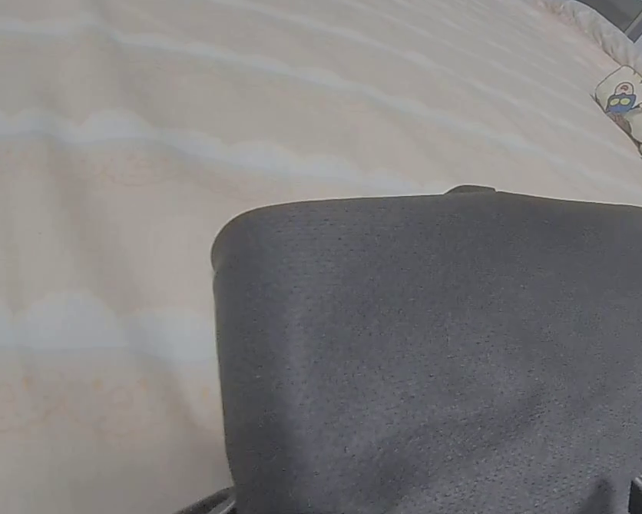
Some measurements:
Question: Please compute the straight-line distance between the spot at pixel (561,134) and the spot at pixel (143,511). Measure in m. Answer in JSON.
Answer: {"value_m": 0.381}

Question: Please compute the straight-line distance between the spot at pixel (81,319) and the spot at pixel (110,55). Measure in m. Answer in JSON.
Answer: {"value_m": 0.130}

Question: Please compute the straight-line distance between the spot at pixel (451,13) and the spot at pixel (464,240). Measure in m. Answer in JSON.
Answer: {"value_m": 0.455}

